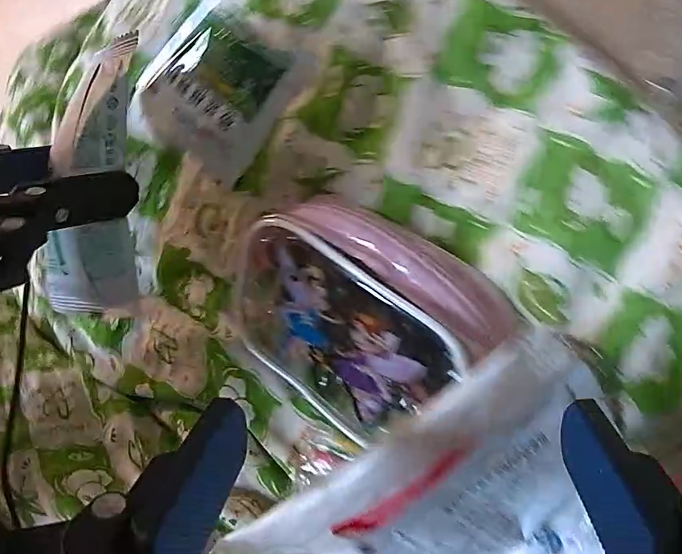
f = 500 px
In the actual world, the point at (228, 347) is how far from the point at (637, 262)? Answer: 18.8 cm
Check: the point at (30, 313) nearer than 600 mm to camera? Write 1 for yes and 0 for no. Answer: 1
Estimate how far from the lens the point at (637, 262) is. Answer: 16.2 cm
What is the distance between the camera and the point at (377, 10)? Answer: 20.6 cm
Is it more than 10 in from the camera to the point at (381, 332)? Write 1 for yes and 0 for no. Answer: 0
